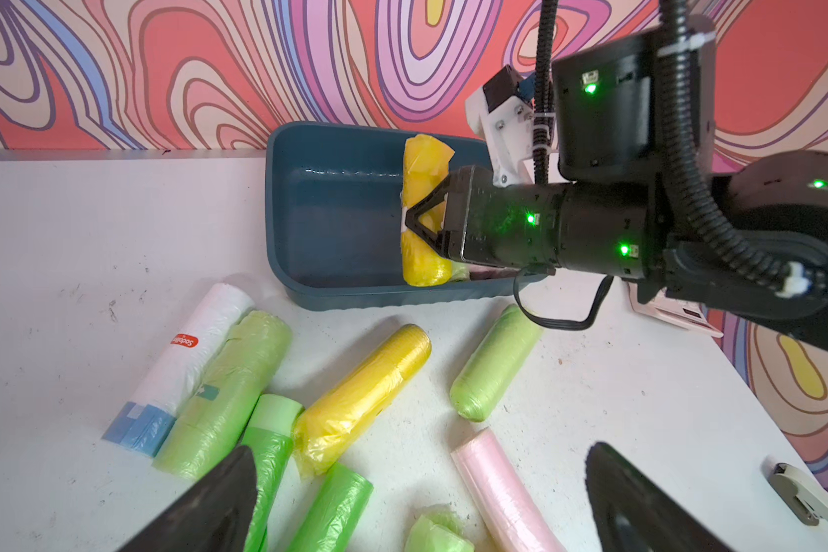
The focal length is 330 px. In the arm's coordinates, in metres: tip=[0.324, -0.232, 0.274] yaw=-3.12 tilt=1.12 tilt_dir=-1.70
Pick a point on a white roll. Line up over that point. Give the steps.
White roll: at (185, 355)
Where the gripper would land: (335, 512)
Offset right in the picture ~ -0.144 m
Offset up in the picture ~ 0.106 m
Picture right, in the arm's axes = (cos(yaw), sin(yaw)) = (cos(-3.12), sin(-3.12)) = (-1.000, -0.022)
Picture up, in the arm's axes = (-sin(yaw), cos(yaw)) = (0.022, -1.000)
Move = offset right * picture right + offset up * picture up = -0.144 * (-1.000, -0.022) + 0.106 * (0.022, -1.000) = (0.146, -0.103) m
Goal = tip + move = (0.324, -0.232) + (0.146, -0.103) = (0.470, -0.335) m
Length of the move = sqrt(0.146**2 + (-0.103)**2) = 0.179 m
Already lined up (within 0.02 m)? 0.179 >= 0.02, so no
